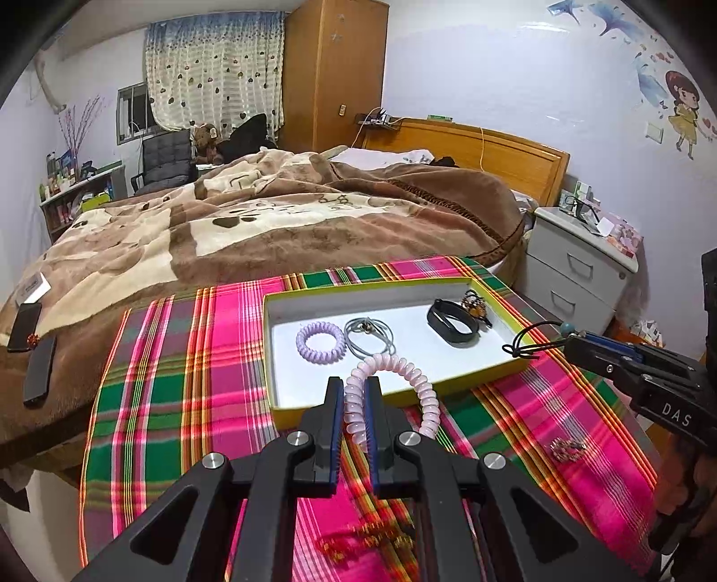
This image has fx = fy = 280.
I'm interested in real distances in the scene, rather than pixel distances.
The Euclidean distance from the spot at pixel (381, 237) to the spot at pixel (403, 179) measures forty-five centimetres.
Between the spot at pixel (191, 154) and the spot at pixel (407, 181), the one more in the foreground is the spot at pixel (407, 181).
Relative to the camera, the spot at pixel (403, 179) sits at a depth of ninety-five centimetres.
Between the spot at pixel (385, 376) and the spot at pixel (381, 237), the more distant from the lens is the spot at pixel (381, 237).
